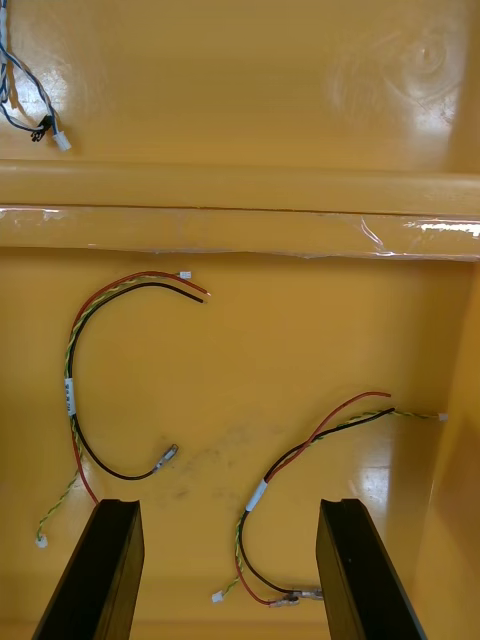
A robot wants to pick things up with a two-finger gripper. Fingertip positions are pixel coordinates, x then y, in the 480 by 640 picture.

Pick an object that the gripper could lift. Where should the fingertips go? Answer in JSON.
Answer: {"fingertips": [[21, 122], [91, 141]]}

